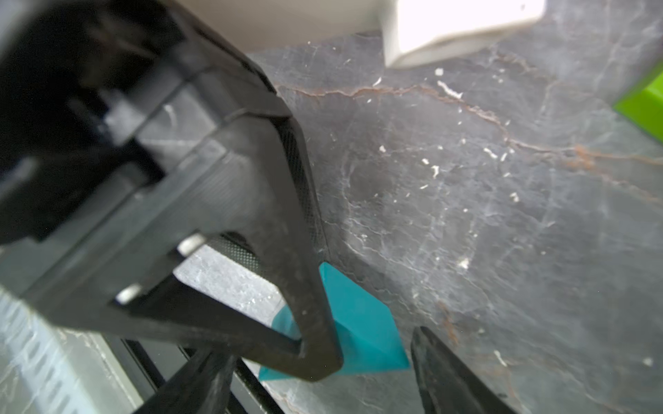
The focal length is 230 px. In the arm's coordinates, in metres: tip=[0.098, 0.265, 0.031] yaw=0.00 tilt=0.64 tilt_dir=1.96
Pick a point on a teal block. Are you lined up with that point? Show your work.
Teal block: at (361, 314)
Spot straight below the gripper: (326, 338)
Offset right in the picture ≈ 0.015 m
Offset up in the picture ≈ 0.012 m
Picture right, in the arm's axes = (cos(yaw), sin(yaw)) = (cos(0.00), sin(0.00)) = (1.000, 0.000)
Picture up, in the arm's axes = (-sin(yaw), cos(yaw)) = (0.000, 1.000)
Move = offset right · picture right + offset up · picture up = 0.015 · (1.000, 0.000) + 0.012 · (0.000, 1.000) = (0.015, 0.012) m
Target = tip + move = (0.098, 0.265) + (0.015, 0.012) = (0.113, 0.277) m
Length of the move = √(0.015² + 0.012²) = 0.019 m
Lined up (within 0.02 m)? 0.019 < 0.02, so yes
